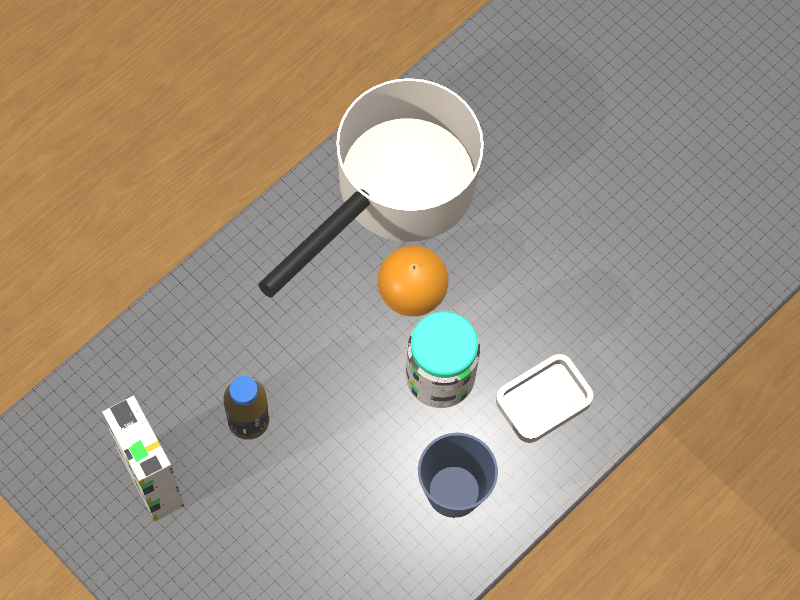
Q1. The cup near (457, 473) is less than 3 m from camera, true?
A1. Yes

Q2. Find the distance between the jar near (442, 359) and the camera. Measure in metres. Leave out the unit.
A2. 2.03

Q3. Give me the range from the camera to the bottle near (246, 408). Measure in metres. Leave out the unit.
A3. 2.03

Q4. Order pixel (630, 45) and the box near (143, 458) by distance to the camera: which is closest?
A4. box near (143, 458)

